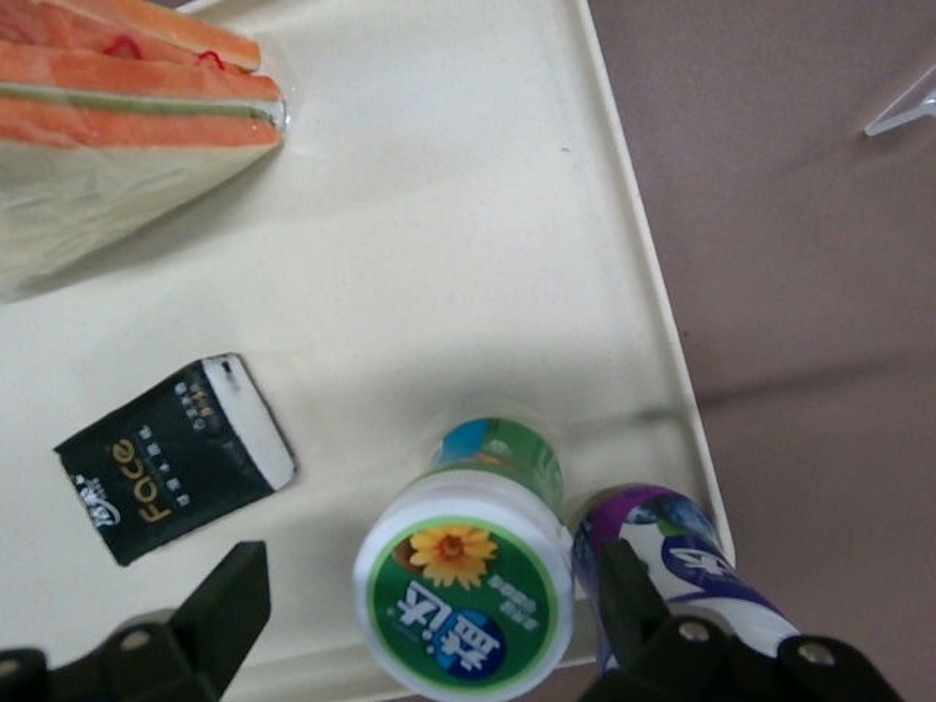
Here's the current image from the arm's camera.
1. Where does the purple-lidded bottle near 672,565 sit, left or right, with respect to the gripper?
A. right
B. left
A.
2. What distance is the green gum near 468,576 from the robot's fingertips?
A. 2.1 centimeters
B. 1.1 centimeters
A.
